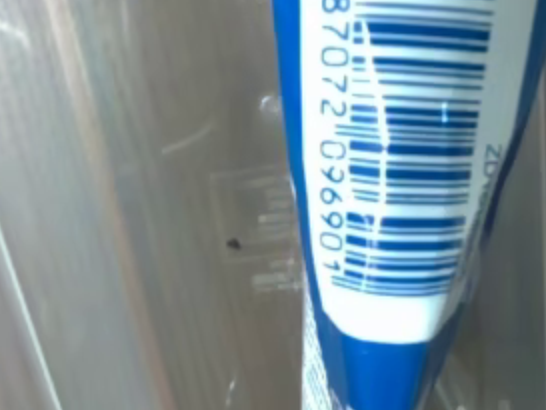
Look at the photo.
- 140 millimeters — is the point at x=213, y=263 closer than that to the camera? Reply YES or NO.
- NO
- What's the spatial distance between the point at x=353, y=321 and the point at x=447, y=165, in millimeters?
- 18 millimeters
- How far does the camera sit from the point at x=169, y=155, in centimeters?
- 21.2 centimeters
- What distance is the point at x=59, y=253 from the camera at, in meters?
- 0.223 meters
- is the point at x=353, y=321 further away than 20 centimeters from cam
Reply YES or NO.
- NO
